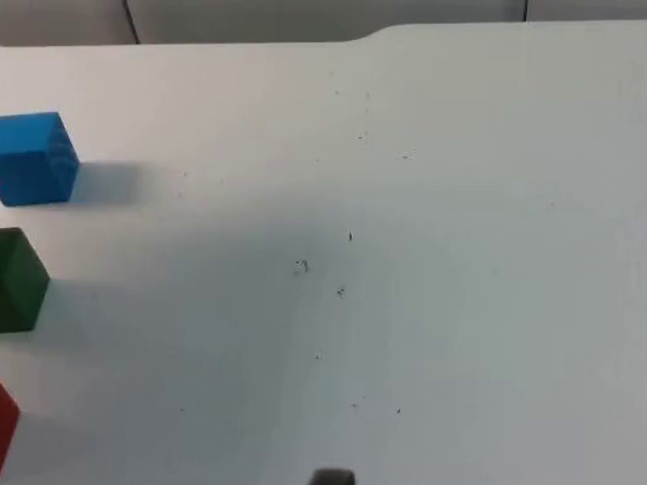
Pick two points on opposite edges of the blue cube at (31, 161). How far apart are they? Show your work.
Physical size ≈ 6.6 cm
Endpoints: (28, 115), (35, 203)
Size in pixels = √((35 − 28)² + (203 − 115)²) = 88 px
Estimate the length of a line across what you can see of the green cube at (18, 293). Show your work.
Physical size ≈ 6.8 cm
Endpoints: (18, 228), (18, 331)
Size in pixels = 331 − 228 = 103 px
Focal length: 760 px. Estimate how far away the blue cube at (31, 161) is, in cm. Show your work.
Depth = focal length × physical size ÷ size in pixels = 760 × 6.6 ÷ 88 = 57.0 cm
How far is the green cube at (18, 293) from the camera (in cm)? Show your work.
Depth = focal length × physical size ÷ size in pixels = 760 × 6.8 ÷ 103 = 50.2 cm
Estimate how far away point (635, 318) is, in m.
0.50
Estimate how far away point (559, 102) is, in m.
0.66
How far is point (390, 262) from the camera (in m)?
0.54
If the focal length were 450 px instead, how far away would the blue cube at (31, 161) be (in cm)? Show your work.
Depth = focal length × physical size ÷ size in pixels = 450 × 6.6 ÷ 88 = 33.8 cm
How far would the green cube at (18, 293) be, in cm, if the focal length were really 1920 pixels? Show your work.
Depth = focal length × physical size ÷ size in pixels = 1920 × 6.8 ÷ 103 = 126.8 cm
